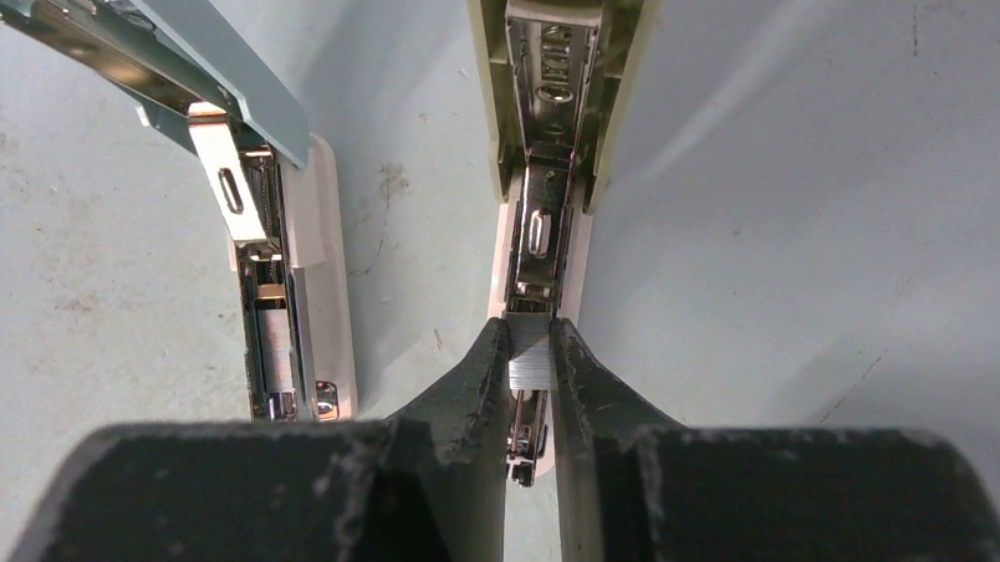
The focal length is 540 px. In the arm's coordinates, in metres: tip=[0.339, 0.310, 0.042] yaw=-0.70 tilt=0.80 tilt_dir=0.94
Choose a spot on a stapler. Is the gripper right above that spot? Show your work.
Stapler: pixel (126, 18)
Going straight down, the gripper lands at: (537, 308)
Gap right in the image ~ -0.073 m
Gap up in the image ~ 0.070 m
Image right, in the arm's axes = (cos(yaw), sin(yaw)) = (cos(-0.70), sin(-0.70)) = (0.765, -0.644)
Image up, in the arm's axes = (-sin(yaw), cos(yaw)) = (0.644, 0.765)
Move = gap right * image right + gap up * image up = -0.073 * (0.765, -0.644) + 0.070 * (0.644, 0.765) = (-0.011, 0.101) m
New position = tip + move = (0.339, 0.310) + (-0.011, 0.101) = (0.328, 0.411) m
Distance to move = sqrt((-0.011)**2 + 0.101**2) = 0.102 m
Lined up (within 0.02 m)? 0.102 >= 0.02, so no
